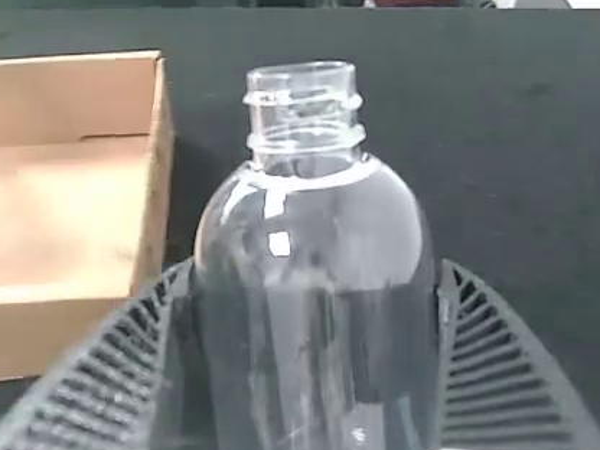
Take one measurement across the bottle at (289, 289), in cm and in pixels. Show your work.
Actual span ≈ 4.1 cm
Edge pixels: (195, 289), (433, 289)
Apparent span = 433 - 195 = 238 px
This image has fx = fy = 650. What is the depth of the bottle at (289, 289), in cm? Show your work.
Distance = focal length * actual span / apparent span = 650 * 4.1 / 238 = 11.2 cm
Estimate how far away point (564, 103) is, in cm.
34.9
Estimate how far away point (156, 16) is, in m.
0.429
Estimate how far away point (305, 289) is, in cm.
10.4
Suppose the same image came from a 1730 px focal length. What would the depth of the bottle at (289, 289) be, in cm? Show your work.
Distance = focal length * actual span / apparent span = 1730 * 4.1 / 238 = 29.8 cm
